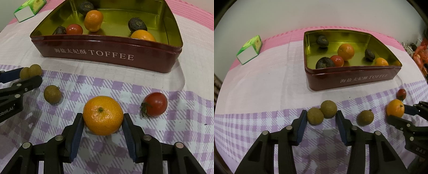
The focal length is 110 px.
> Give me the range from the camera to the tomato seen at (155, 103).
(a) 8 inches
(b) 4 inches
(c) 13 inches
b
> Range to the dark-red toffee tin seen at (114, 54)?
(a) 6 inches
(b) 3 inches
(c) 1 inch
a
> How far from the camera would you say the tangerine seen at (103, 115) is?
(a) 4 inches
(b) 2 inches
a
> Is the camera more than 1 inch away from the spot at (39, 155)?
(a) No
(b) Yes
b
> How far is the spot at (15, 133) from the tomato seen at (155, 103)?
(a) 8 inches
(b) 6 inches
a
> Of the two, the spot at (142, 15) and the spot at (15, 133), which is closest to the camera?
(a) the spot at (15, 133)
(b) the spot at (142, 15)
a
